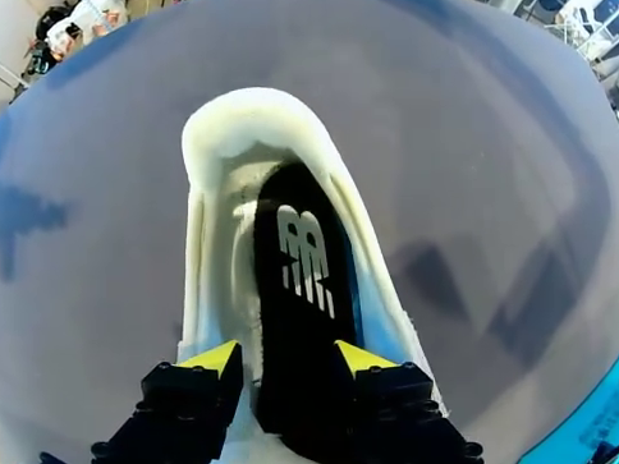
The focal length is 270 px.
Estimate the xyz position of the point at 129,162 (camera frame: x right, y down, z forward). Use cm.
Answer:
(-15.0, -6.0, 18.6)

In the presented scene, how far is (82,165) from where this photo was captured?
184mm

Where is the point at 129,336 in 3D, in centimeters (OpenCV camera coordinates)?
(-14.1, 8.3, 16.8)

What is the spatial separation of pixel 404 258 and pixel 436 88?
16.4cm

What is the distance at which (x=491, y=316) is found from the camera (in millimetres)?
183

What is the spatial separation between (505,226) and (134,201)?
1.029ft

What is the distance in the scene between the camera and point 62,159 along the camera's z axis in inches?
7.24

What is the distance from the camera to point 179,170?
187 millimetres

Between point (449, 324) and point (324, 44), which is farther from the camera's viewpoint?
point (324, 44)

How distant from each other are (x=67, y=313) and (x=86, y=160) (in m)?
0.15

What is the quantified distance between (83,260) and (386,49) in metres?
0.34

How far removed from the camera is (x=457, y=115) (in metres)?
0.21

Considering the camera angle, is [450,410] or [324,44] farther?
[324,44]

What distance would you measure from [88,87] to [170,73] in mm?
118

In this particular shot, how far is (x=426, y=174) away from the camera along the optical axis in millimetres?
196

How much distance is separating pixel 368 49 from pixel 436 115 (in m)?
0.09

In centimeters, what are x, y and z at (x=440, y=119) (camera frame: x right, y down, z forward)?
(11.7, -9.9, 20.4)

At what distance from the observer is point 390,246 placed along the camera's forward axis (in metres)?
0.19

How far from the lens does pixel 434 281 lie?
0.605 feet

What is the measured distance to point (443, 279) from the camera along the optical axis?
18.5 cm
